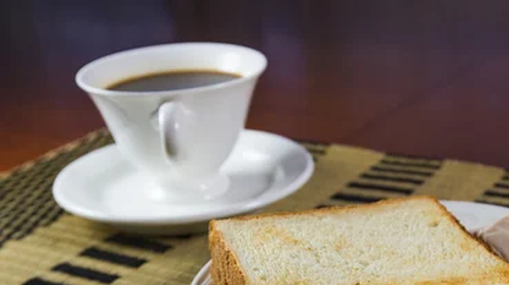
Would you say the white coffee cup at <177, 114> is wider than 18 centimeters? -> no
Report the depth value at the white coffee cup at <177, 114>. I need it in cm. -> 75.8 centimeters
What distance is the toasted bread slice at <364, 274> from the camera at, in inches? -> 23.8 inches
